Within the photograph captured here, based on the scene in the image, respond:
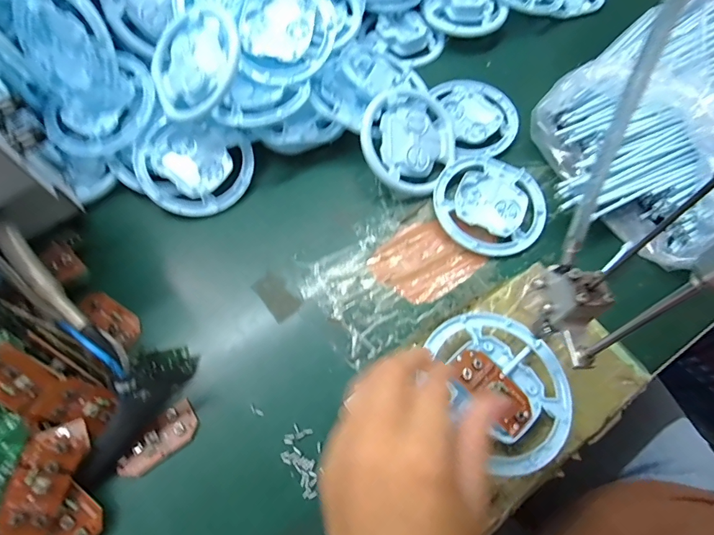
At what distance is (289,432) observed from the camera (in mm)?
300

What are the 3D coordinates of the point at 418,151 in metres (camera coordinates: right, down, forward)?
(0.059, -0.111, 0.390)

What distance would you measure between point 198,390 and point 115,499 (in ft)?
0.281

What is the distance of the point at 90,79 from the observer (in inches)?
14.22

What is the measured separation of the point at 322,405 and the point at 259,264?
13.8cm

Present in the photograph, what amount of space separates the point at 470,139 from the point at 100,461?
1.393 feet

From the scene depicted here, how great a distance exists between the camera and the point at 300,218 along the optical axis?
394mm

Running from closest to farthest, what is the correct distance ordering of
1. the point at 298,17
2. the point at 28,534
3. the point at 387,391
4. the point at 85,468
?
the point at 387,391 < the point at 28,534 < the point at 85,468 < the point at 298,17

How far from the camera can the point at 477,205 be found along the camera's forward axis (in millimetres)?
387

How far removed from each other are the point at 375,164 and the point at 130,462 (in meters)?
0.307

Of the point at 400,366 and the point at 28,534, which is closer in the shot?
the point at 400,366

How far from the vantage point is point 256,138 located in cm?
39.2

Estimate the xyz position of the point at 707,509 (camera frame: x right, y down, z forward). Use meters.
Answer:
(0.273, 0.189, 0.316)

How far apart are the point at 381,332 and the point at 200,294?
162 mm

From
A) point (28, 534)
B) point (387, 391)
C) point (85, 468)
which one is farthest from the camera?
point (85, 468)

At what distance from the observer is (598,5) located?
520mm

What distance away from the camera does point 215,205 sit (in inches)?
14.98

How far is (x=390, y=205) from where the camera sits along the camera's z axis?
394 millimetres

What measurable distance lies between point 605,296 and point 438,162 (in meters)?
0.235

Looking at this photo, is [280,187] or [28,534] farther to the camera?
[280,187]

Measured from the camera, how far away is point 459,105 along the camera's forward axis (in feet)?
1.455

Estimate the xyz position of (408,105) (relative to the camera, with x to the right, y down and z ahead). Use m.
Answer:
(0.052, -0.163, 0.408)

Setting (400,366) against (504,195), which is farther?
(504,195)
